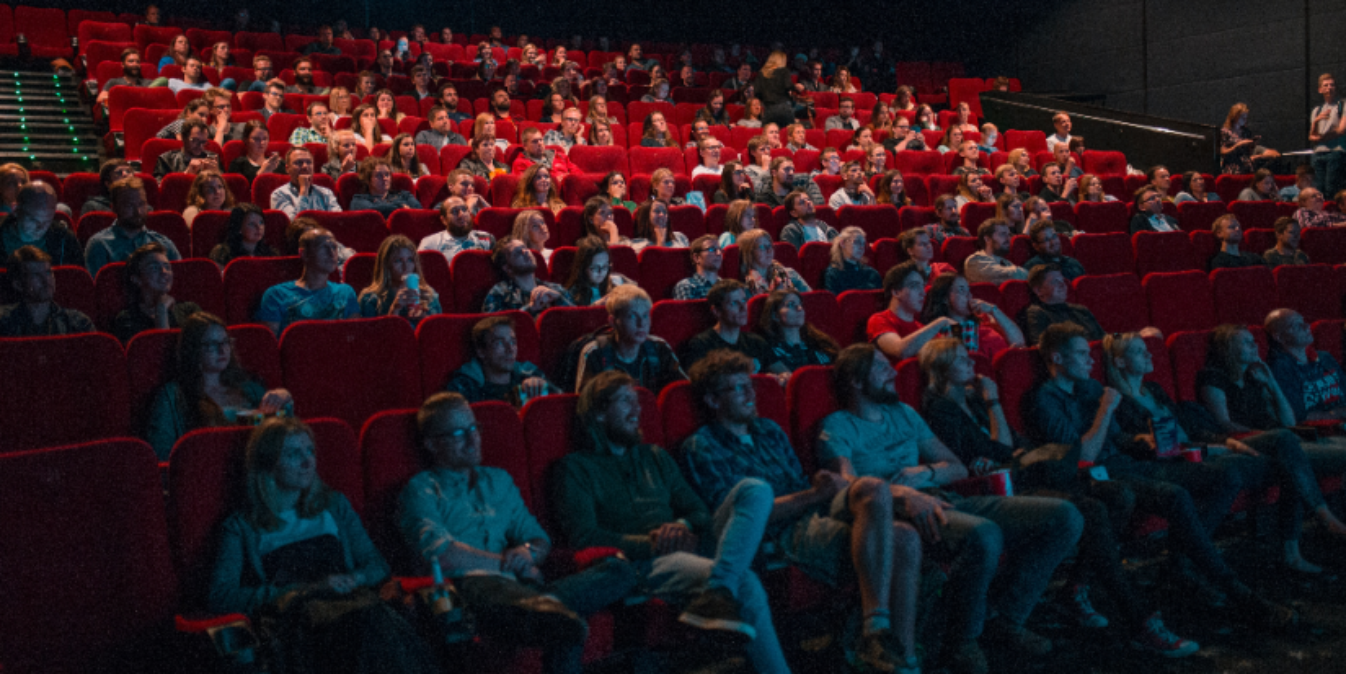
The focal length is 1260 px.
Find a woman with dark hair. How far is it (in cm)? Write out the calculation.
Pixel: (1000, 449)
Endpoints: (922, 348), (1170, 655)
Size in the image = √((1170 − 922)² + (655 − 348)²) = 395 px
Physical size ≈ 152.0 cm
Distance = focal length × physical size ÷ size in the image = 1260 × 152.0 ÷ 395 = 484.9 cm
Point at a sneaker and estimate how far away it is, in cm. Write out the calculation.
Pixel: (717, 612)
Endpoints: (687, 604), (756, 630)
Size in the image = √((756 − 687)² + (630 − 604)²) = 74 px
Physical size ≈ 21.9 cm
Distance = focal length × physical size ÷ size in the image = 1260 × 21.9 ÷ 74 = 372.9 cm
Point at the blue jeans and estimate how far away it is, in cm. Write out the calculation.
Pixel: (1020, 547)
Endpoints: (950, 634), (1053, 498)
Size in the image = √((1053 − 950)² + (634 − 498)²) = 171 px
Physical size ≈ 58.5 cm
Distance = focal length × physical size ÷ size in the image = 1260 × 58.5 ÷ 171 = 431.1 cm
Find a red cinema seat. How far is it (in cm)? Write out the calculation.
Pixel: (359, 368)
Endpoints: (281, 366), (418, 368)
Size in the image = √((418 − 281)² + (368 − 366)²) = 137 px
Physical size ≈ 53.1 cm
Distance = focal length × physical size ÷ size in the image = 1260 × 53.1 ÷ 137 = 488.4 cm
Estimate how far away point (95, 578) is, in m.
3.52
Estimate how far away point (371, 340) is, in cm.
491.8
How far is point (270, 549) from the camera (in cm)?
371.4
